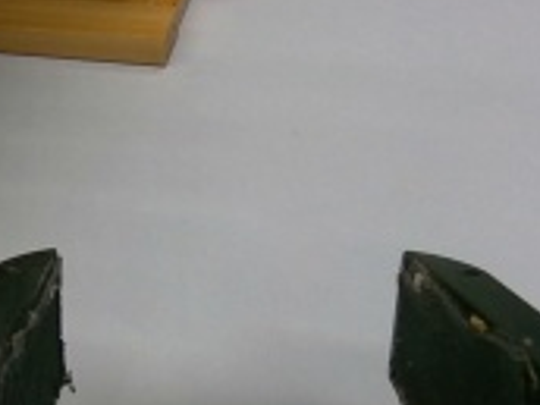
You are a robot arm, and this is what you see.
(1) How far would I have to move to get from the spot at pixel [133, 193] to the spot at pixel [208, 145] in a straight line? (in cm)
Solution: They're about 2.8 centimeters apart.
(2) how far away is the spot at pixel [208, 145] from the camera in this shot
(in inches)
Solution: That's 7.9 inches.
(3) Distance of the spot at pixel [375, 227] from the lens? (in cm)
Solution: Around 18.1 centimeters.
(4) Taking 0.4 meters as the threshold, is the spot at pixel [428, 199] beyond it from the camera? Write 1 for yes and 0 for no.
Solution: 0
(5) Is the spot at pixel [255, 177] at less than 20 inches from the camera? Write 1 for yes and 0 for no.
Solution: 1
